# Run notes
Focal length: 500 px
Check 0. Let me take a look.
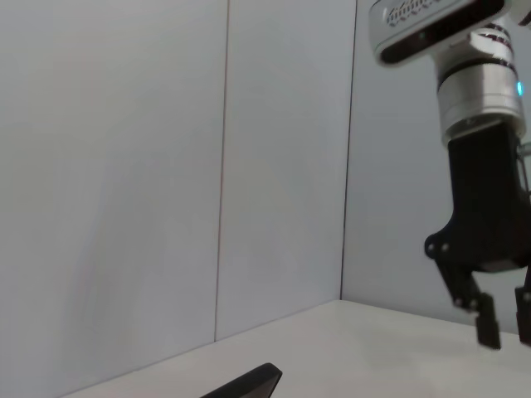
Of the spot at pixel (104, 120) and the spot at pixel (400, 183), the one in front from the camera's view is the spot at pixel (104, 120).
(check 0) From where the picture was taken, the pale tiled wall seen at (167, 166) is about 62.3 centimetres away.
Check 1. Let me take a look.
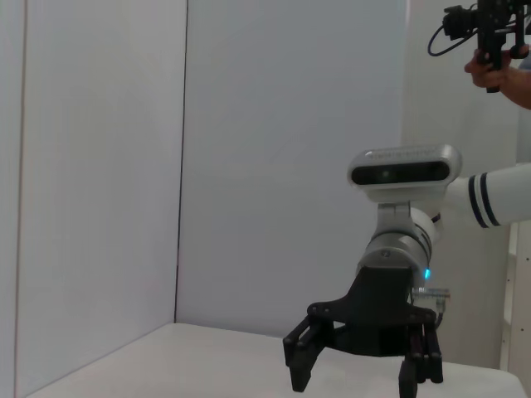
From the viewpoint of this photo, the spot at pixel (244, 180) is 90.8 centimetres away.
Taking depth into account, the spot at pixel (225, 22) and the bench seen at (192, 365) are 57.0 centimetres apart.
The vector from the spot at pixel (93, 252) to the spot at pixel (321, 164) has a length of 39.9 centimetres.
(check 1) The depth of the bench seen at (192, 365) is 75.1 centimetres.
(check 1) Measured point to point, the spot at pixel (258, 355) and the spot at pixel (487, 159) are 102.8 centimetres apart.
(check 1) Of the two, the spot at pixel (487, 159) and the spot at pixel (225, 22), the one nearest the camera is the spot at pixel (225, 22).
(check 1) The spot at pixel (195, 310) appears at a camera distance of 95.5 centimetres.
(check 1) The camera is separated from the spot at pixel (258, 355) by 80.7 centimetres.
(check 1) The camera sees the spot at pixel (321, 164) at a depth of 87.4 centimetres.
